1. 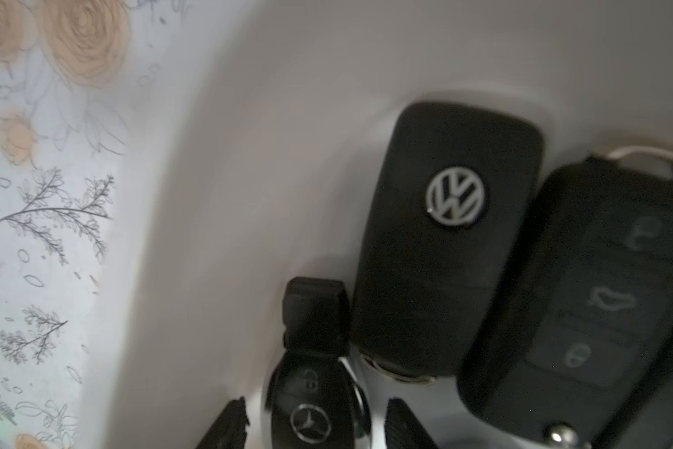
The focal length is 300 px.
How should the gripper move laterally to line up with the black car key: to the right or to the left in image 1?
Right.
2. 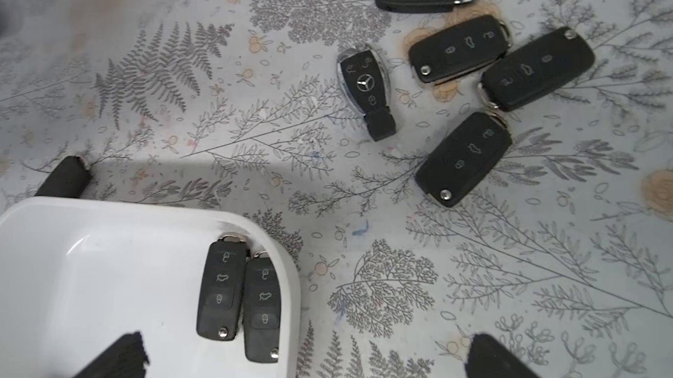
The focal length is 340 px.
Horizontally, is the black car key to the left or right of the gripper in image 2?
Right.
